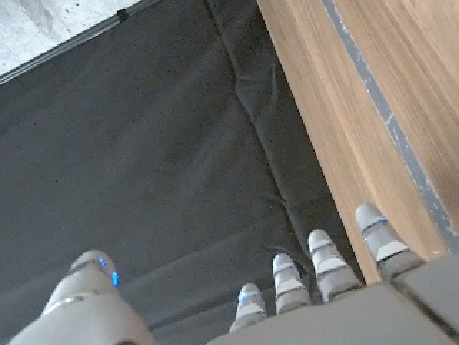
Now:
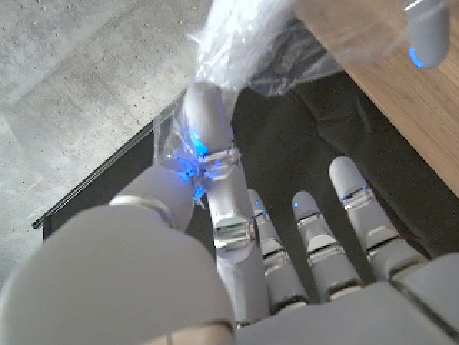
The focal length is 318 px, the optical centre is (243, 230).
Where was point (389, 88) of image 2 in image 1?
[290, 61]
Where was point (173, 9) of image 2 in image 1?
out of view
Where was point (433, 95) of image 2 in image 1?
[309, 76]
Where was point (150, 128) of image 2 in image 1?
[80, 39]
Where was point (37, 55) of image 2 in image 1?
out of view
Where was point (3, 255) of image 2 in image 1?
out of view
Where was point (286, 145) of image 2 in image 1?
[203, 93]
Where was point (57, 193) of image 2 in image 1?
out of view
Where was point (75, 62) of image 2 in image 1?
out of view
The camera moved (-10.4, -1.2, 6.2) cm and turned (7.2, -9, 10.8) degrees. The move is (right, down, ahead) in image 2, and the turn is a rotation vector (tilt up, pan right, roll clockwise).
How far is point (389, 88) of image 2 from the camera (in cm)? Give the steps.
In image 1: (290, 61)
Lens distortion: small, but non-square pixels can throw off triangulation
Depth by eye ≈ 48.9 cm
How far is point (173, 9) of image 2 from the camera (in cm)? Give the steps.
In image 1: out of view, so can't triangulate
Depth by eye ≈ 81.2 cm
